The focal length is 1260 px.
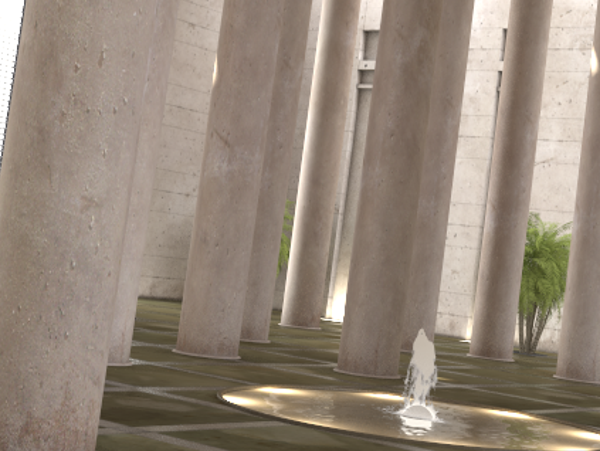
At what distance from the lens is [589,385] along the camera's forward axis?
19.2 meters

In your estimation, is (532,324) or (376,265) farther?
(532,324)

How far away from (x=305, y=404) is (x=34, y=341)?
5019 mm

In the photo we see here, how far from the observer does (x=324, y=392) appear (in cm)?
1366

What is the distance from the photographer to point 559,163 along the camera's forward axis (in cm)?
2794

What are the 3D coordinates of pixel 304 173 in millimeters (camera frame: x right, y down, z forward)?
(98, -1072, 26072)

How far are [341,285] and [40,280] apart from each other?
24292 millimetres

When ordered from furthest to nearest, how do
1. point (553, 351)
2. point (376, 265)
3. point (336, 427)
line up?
point (553, 351) → point (376, 265) → point (336, 427)

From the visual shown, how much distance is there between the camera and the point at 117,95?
7.78 metres

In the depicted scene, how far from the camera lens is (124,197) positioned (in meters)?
7.94

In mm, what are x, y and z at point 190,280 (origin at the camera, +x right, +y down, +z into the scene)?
(-1394, 699, 16521)

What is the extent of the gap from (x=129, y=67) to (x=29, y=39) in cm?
62

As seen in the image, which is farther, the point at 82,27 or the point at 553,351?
the point at 553,351

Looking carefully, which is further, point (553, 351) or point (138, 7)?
point (553, 351)

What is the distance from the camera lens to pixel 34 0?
783 centimetres

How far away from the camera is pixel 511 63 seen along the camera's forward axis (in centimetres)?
2304

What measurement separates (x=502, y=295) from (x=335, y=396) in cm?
1001

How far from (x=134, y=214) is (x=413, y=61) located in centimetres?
449

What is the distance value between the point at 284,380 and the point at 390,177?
130 inches

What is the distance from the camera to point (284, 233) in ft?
108

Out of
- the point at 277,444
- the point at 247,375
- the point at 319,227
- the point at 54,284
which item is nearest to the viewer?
the point at 54,284

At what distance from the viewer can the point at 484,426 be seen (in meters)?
12.2

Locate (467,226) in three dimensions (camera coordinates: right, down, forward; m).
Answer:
(3.93, 0.02, 29.33)
